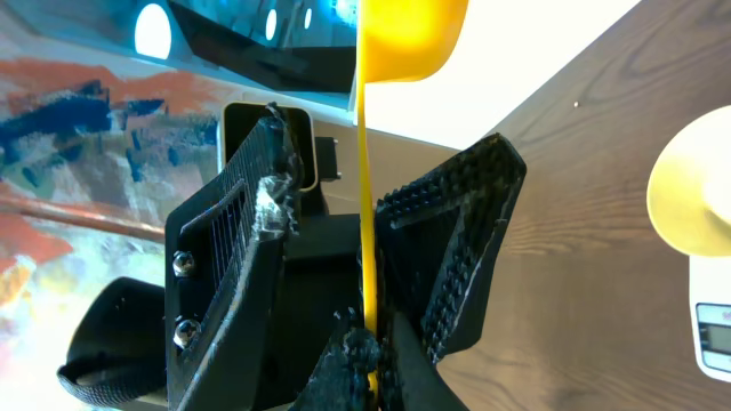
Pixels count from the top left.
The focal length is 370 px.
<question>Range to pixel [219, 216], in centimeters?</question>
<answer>9.6 cm</answer>
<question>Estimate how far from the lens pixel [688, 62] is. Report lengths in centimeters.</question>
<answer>41.9 cm</answer>
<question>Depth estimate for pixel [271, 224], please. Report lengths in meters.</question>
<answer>0.069 m</answer>
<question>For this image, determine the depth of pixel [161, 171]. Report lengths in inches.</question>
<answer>39.7 in</answer>
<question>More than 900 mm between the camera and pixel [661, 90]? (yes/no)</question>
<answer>no</answer>
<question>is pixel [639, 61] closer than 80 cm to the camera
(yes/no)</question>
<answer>yes</answer>
